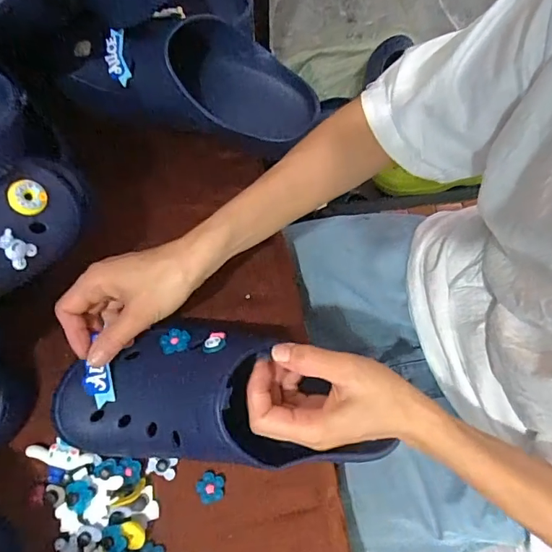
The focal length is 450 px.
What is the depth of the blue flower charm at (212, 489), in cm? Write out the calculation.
Opposite edges: (210, 470), (210, 504)
Real size ≈ 3.0 cm
Apparent size = 504 - 470 = 34 px
Distance = focal length × real size / apparent size = 450 × 3.0 / 34 = 39.7 cm
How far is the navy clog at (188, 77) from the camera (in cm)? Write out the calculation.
Opposite edges: (57, 44), (321, 112)
Real size ≈ 27.8 cm
Apparent size = √((321 - 57)² + (112 - 44)²) = 273 px
Distance = focal length × real size / apparent size = 450 × 27.8 / 273 = 45.8 cm
